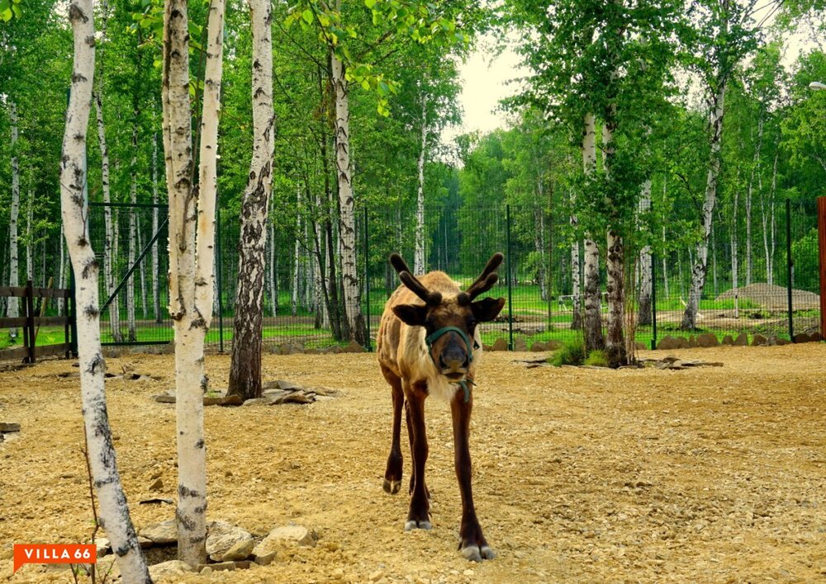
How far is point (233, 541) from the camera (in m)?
3.949
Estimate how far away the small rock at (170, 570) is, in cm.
357.4
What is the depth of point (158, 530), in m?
4.105
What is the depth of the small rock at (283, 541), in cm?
408.6
